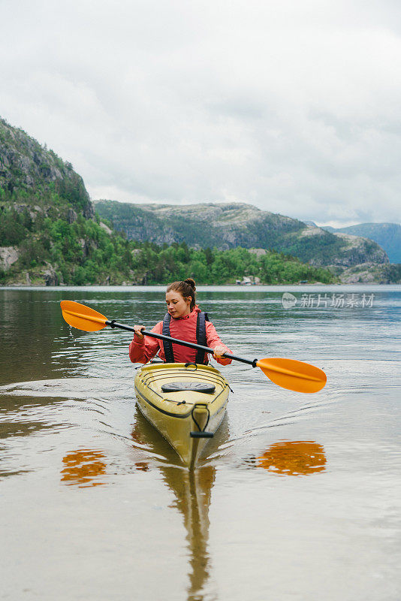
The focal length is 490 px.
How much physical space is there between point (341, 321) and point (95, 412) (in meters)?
24.5

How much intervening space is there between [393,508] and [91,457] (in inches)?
150

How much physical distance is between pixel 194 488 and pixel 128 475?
91cm

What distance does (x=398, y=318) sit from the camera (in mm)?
32844

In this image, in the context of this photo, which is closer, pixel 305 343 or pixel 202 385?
pixel 202 385

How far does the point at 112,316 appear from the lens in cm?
3086

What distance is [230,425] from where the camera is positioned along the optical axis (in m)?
8.48

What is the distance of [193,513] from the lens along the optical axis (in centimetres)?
490

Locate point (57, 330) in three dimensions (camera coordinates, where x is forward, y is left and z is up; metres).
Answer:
(23.28, 6.80, -1.45)

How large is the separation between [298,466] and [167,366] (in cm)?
297

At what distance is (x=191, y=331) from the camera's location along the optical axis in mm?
8883

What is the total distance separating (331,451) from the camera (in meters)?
6.97

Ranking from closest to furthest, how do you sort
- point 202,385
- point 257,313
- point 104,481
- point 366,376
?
point 104,481, point 202,385, point 366,376, point 257,313

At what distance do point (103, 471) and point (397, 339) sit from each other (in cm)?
1776

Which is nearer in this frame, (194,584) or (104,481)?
(194,584)

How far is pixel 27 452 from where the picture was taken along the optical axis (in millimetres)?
6762

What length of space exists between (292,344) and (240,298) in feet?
167

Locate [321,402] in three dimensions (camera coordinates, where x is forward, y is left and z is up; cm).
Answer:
(1030, -255, -214)

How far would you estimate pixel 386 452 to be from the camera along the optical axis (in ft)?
22.3

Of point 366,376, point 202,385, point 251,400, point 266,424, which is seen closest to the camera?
point 202,385

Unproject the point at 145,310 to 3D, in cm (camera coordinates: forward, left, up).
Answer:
(3772, 425, -78)

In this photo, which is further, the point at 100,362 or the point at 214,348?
the point at 100,362

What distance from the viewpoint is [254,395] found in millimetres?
11094
